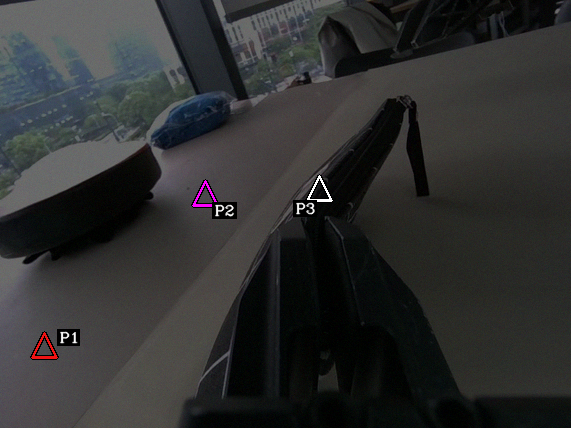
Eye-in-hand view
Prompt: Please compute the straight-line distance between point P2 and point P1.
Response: approx. 207 millimetres

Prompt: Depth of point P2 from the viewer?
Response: approx. 400 millimetres

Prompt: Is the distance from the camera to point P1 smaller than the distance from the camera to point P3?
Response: no

